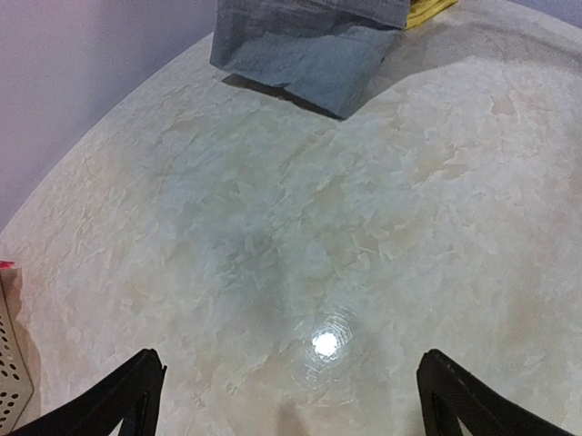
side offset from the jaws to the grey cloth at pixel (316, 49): Right: 0.027 metres.
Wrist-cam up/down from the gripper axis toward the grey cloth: Up.
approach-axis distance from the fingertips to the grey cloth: 0.276 metres.
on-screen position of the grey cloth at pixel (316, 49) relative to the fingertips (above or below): Above.
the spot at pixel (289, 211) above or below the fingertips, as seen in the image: Above.
